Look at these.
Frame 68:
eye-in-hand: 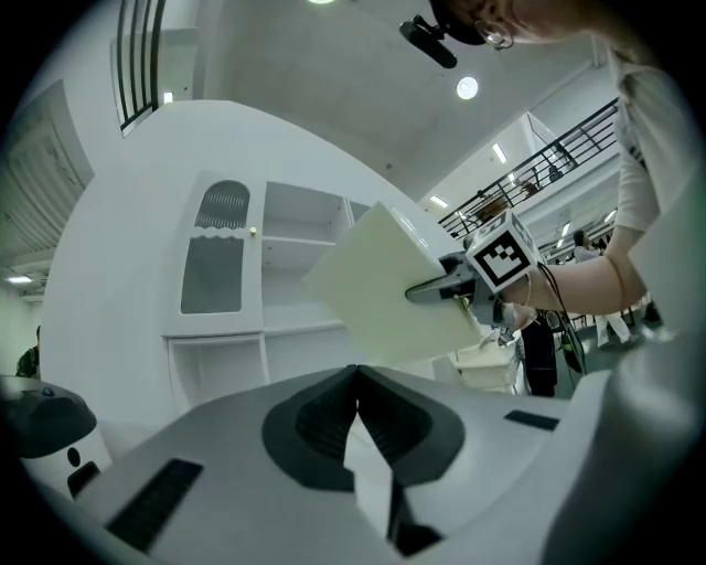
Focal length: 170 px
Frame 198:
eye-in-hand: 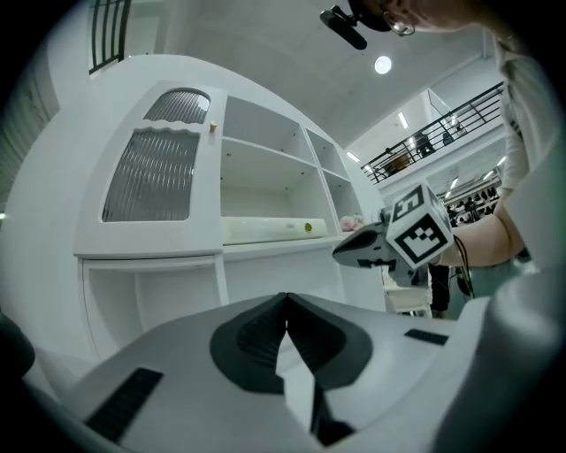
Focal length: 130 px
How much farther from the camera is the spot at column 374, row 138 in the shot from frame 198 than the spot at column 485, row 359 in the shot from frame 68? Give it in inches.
115.9

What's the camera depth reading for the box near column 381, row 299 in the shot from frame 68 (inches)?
12.1

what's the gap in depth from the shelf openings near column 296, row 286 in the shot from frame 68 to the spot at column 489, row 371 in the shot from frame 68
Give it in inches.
7.0

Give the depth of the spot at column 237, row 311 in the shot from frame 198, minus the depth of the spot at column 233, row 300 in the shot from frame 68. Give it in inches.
-13.1

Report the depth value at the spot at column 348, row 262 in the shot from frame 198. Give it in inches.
8.7

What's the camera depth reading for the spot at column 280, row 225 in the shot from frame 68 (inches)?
31.8

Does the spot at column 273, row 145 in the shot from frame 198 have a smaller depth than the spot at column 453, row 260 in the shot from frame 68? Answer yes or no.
no

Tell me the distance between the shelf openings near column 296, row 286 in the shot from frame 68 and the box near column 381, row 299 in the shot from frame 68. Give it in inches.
22.0

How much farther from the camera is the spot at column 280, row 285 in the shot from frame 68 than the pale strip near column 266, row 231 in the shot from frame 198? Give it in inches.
16.7

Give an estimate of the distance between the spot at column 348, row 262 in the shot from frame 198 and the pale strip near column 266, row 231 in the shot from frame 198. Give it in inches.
7.2

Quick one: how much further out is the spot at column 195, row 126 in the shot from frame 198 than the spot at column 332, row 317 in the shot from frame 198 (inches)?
7.7

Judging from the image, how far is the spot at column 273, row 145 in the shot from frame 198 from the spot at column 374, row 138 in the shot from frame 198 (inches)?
221.3

